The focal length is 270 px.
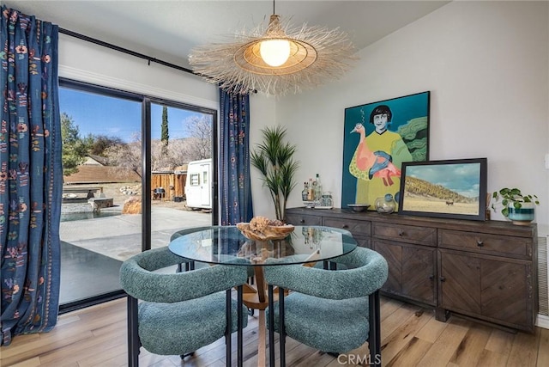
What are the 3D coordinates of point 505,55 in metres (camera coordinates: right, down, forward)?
(1.84, -1.02, 2.17)

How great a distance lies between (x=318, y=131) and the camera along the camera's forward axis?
11.5 feet

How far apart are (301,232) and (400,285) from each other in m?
1.04

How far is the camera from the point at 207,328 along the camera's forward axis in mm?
1297

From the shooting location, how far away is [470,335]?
6.41 ft

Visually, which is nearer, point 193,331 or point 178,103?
point 193,331

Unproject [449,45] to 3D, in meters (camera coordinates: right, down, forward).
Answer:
(1.57, -1.24, 2.45)

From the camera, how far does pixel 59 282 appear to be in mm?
2207

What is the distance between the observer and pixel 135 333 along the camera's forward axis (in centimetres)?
127

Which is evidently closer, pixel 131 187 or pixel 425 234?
pixel 425 234

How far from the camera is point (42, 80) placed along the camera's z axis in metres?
2.13

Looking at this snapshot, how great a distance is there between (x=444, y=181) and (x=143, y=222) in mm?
2930

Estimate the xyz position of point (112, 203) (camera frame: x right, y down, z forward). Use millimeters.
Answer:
(-1602, 195, 2697)

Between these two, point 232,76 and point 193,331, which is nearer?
point 193,331

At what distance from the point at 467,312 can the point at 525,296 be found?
384mm

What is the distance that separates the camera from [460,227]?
2057mm

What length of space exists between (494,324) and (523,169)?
1181 mm

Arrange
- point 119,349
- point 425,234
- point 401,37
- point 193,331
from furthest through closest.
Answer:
point 401,37, point 425,234, point 119,349, point 193,331

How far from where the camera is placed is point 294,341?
193cm

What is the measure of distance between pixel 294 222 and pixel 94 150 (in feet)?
7.21

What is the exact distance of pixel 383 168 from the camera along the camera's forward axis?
2836mm

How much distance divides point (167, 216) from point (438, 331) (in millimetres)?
2743

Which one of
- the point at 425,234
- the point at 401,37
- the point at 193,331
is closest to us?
the point at 193,331
